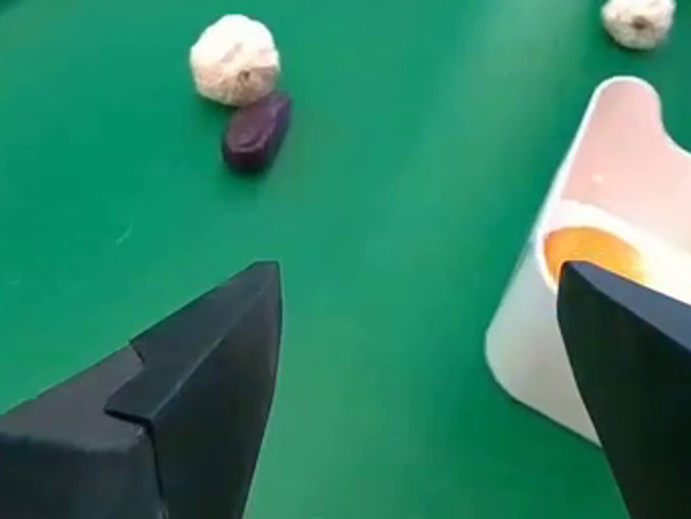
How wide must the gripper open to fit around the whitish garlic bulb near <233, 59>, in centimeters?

Approx. 4.3 cm

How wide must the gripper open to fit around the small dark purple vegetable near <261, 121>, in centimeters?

Approx. 2.6 cm

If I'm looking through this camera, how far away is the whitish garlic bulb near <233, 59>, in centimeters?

Approx. 32.1 cm

